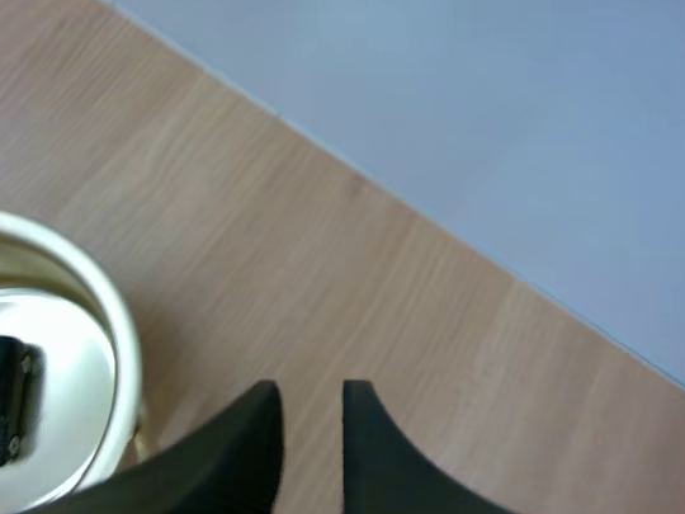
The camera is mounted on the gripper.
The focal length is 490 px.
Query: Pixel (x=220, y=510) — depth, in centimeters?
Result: 7.2 cm
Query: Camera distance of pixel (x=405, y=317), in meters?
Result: 0.324 m
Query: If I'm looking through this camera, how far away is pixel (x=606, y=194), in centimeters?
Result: 24.0 cm
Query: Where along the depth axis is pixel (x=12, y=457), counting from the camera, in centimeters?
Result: 25.7 cm
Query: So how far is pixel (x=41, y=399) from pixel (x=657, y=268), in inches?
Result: 13.5 in
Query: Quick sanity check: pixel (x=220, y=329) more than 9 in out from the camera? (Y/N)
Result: Y
